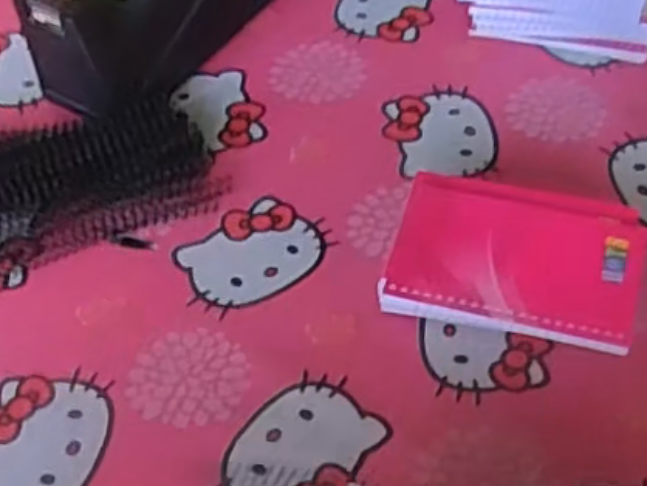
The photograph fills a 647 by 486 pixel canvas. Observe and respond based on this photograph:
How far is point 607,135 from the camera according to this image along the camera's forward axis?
57.7 cm

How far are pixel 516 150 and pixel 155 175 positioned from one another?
0.239 metres

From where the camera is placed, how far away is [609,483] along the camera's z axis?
0.428 m

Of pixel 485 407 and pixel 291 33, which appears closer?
pixel 485 407

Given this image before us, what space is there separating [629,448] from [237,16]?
0.425m

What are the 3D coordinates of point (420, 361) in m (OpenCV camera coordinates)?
(0.055, 0.068, 0.488)

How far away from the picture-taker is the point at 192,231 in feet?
1.863

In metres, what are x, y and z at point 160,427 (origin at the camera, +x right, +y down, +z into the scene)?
(-0.089, 0.102, 0.482)

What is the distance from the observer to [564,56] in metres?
0.631

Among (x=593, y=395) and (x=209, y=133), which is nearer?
(x=593, y=395)

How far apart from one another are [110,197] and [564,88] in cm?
31.7

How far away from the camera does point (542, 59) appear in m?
0.632

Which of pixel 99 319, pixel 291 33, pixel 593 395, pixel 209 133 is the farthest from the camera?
pixel 291 33

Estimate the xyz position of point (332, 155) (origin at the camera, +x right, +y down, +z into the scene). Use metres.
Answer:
(0.007, -0.058, 0.595)

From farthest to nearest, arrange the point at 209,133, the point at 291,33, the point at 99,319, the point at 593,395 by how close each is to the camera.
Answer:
the point at 291,33
the point at 209,133
the point at 99,319
the point at 593,395

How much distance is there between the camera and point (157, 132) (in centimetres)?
60.7

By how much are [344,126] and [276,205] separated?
83 mm

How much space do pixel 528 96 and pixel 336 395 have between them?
10.46 inches

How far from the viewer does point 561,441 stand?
0.447m

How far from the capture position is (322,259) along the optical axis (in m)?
0.543

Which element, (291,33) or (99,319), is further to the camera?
(291,33)

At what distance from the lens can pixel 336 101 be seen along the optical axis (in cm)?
63.0

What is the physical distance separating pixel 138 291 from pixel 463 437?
0.713 feet
